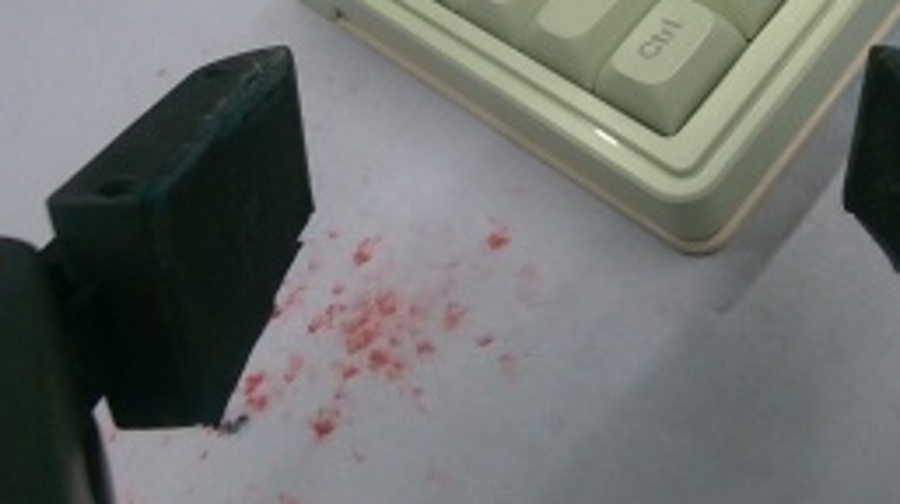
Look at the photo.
What's the actual width across the Ctrl key, in millimetres? Format: JSON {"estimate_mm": 17}
